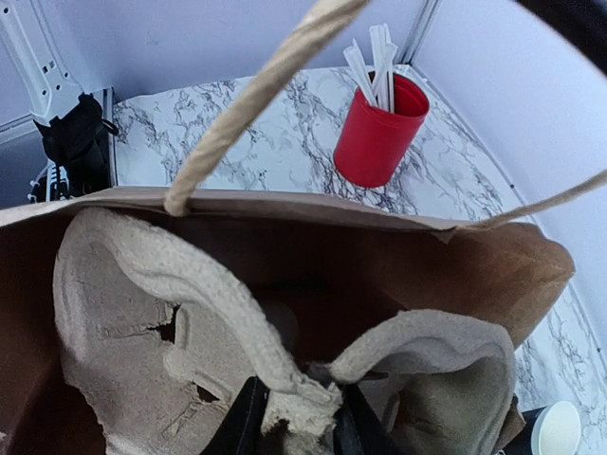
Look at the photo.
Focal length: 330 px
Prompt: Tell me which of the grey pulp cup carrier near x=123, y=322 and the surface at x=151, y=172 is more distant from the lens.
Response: the surface at x=151, y=172

